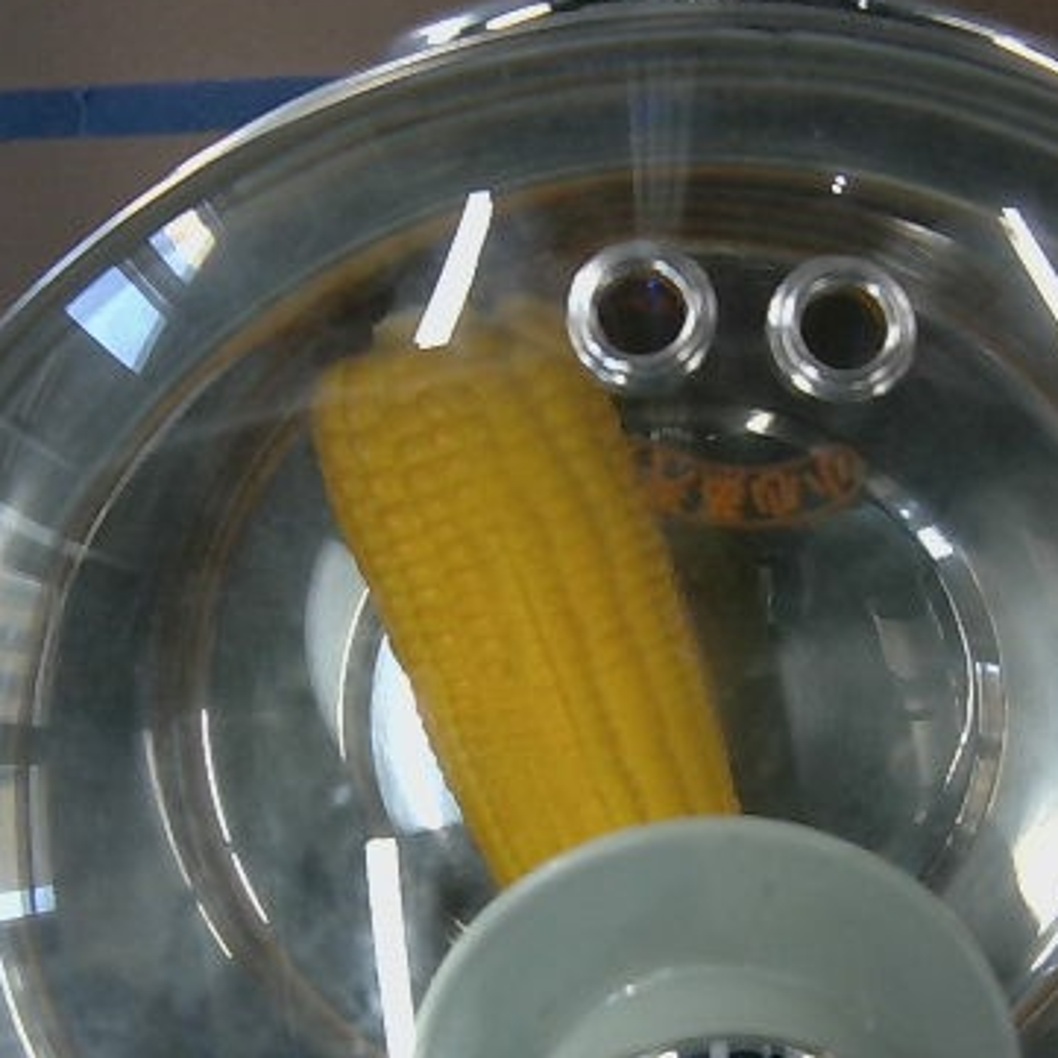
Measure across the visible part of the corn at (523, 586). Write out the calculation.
Physical span ~ 4.8 cm
Endpoints: (391, 634), (661, 536)
Apparent span = sqrt((661 - 391)**2 + (634 - 536)**2) = 287 px
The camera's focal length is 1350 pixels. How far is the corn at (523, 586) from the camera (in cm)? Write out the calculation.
Distance from the camera = focal length * physical span / apparent span = 1350 * 4.8 / 287 = 22.6 cm
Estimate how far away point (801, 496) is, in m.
0.265
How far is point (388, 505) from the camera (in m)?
0.214
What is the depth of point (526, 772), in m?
0.227
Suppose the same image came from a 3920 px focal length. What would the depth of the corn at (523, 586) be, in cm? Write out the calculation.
Distance from the camera = focal length * physical span / apparent span = 3920 * 4.8 / 287 = 65.6 cm
